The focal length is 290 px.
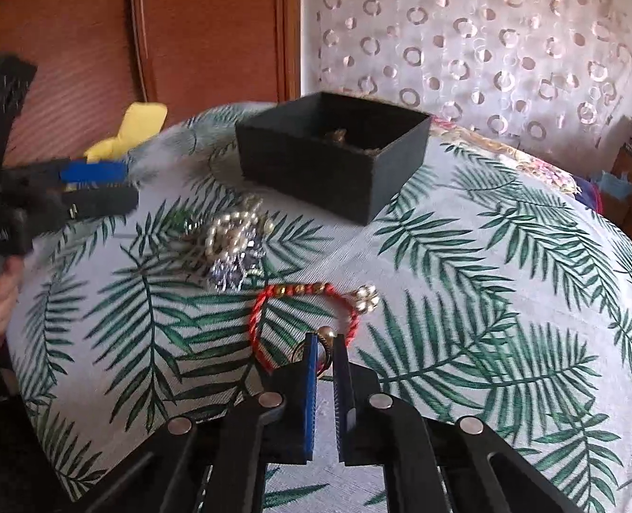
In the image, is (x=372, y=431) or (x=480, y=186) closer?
(x=372, y=431)

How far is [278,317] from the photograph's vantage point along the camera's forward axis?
0.504 feet

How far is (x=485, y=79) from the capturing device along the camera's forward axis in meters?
1.412

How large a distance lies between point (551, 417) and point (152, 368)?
0.217 m

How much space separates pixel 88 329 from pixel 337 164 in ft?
0.655

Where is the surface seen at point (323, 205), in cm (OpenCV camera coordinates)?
(0.5, -3.8, 21.6)

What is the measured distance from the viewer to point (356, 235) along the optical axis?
19.8cm

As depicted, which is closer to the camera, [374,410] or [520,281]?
[374,410]

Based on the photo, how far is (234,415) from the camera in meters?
0.068

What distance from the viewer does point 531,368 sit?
121 millimetres

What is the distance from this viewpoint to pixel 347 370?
0.092 meters

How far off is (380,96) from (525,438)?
7.368 feet

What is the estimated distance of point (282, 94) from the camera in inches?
50.46

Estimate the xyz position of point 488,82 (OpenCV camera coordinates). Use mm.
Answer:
(1115, -1166, 1414)

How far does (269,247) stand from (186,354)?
0.088 metres

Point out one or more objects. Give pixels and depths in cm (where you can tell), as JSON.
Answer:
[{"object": "small gold ring", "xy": [324, 337]}, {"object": "red cord bracelet", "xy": [300, 309]}, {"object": "wooden headboard", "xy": [212, 33], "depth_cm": 79.1}]

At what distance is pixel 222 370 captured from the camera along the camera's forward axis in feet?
0.432
